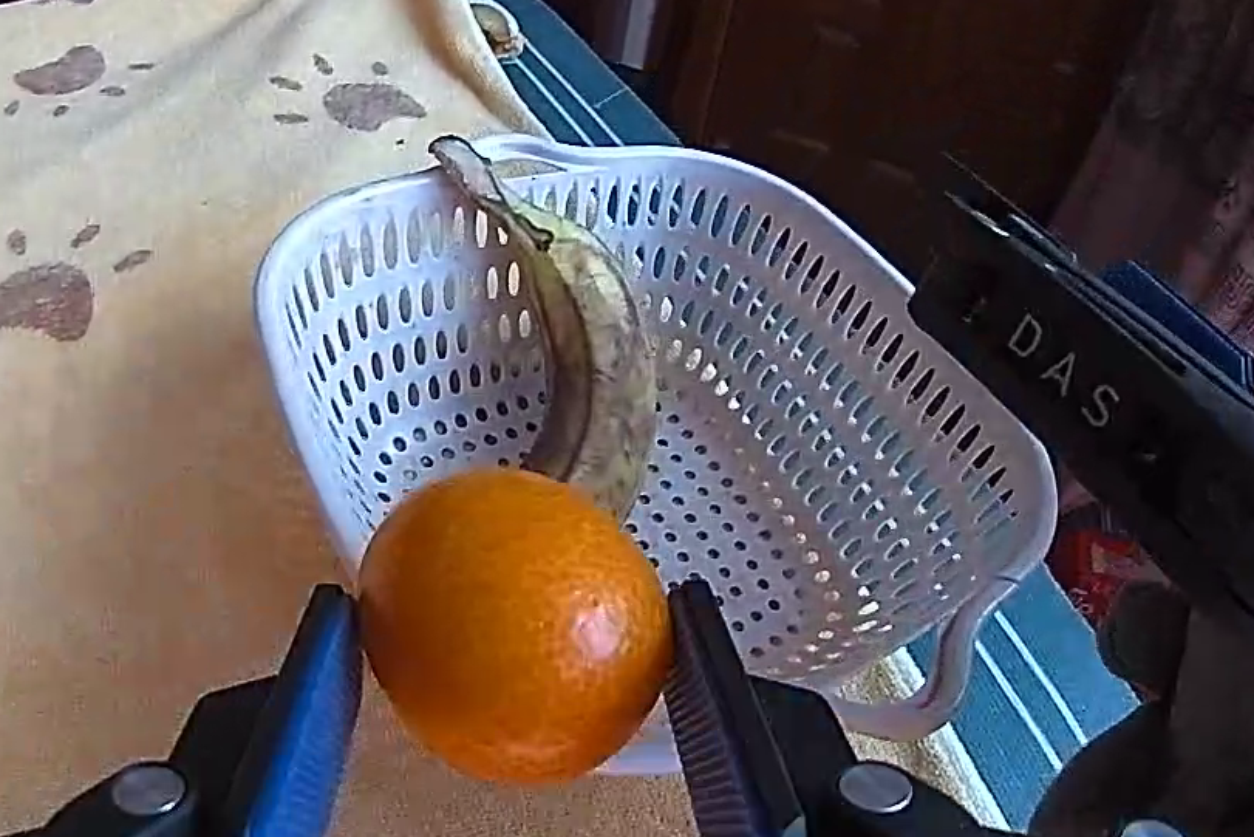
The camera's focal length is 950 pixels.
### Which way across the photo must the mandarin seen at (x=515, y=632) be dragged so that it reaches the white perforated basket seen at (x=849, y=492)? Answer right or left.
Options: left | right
right

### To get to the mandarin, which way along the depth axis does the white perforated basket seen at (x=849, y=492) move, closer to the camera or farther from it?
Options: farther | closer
closer

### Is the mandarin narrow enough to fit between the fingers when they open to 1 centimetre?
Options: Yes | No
No

